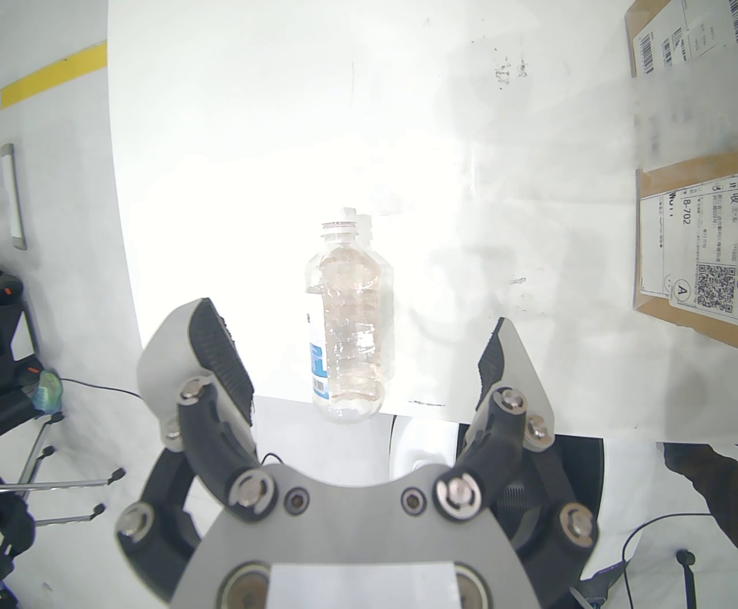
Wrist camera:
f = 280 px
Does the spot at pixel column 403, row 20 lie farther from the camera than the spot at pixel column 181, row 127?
No.
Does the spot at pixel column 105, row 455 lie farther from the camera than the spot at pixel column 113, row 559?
No.
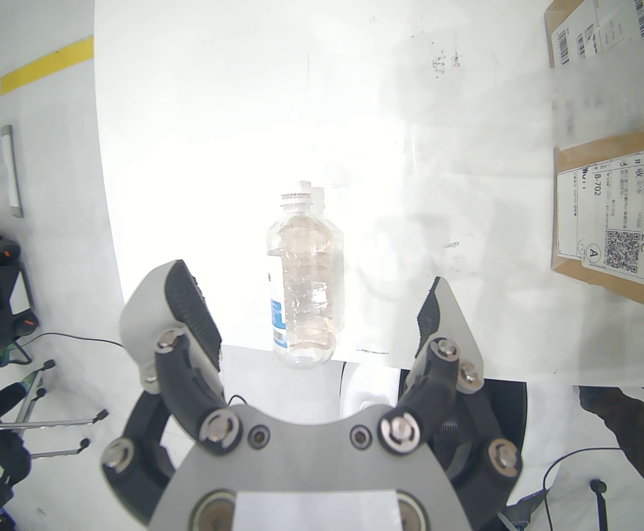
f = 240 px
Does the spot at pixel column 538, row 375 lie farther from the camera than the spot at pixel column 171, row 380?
Yes.
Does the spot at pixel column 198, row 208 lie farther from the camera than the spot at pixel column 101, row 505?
No.
